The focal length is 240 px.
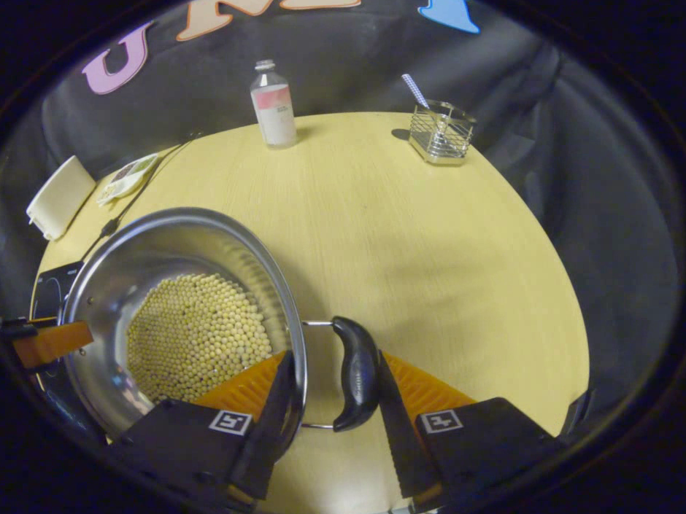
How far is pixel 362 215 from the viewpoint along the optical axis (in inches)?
10.44

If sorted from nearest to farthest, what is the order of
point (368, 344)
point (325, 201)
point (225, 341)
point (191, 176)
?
point (368, 344), point (225, 341), point (325, 201), point (191, 176)

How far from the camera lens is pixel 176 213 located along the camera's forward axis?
0.16 metres

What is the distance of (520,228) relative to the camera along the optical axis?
25.4cm

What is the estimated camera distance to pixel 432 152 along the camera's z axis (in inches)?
11.85

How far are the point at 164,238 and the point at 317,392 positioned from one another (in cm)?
20.9

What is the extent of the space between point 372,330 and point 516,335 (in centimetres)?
15.3

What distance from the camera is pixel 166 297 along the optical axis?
0.19 m

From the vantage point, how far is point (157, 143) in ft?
1.35

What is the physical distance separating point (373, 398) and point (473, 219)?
25.8cm

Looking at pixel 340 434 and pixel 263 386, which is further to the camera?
pixel 340 434

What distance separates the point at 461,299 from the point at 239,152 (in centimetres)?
44.0

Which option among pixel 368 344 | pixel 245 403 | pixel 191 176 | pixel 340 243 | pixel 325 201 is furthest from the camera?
pixel 191 176

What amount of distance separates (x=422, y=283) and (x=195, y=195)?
1.138ft

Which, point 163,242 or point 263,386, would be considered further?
point 163,242

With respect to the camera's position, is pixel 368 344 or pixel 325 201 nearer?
pixel 368 344

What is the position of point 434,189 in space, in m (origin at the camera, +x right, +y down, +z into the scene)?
(0.125, -0.104, 0.292)

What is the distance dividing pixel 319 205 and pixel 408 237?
4.44 inches

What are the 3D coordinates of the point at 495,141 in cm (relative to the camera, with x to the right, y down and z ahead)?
(44.8, -38.5, 49.8)

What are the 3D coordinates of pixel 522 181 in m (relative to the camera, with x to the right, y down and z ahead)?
(0.589, -0.284, 0.564)

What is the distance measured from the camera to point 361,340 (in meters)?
0.12

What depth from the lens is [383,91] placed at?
0.40 meters

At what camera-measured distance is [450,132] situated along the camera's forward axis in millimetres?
277
